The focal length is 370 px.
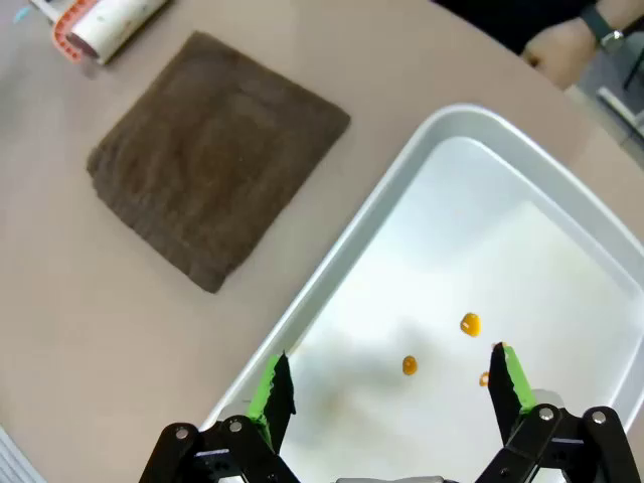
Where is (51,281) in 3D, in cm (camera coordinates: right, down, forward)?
(-21.9, 2.4, 24.9)

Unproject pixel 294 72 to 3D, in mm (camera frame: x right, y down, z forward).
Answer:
(-18, -145, 273)

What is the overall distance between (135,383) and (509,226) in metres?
0.300

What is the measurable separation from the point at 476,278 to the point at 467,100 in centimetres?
14.6

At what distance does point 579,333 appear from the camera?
0.234 meters

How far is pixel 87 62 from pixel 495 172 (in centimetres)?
39.3

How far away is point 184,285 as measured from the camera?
246 mm

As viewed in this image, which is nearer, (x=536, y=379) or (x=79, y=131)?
(x=536, y=379)

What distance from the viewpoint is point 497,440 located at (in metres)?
0.223

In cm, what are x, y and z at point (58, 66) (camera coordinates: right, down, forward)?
(-27.6, -19.9, 28.7)

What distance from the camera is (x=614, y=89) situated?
37.51 inches

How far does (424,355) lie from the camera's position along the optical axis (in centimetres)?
23.5

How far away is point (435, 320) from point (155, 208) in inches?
8.32

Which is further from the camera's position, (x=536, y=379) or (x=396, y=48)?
(x=396, y=48)

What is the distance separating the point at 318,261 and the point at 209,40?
0.690ft

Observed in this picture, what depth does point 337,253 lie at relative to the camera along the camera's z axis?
0.738 ft

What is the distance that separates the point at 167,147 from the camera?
255mm

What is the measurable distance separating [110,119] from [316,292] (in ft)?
0.763

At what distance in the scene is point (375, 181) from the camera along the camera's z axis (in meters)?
0.256

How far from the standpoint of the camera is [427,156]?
10.05 inches
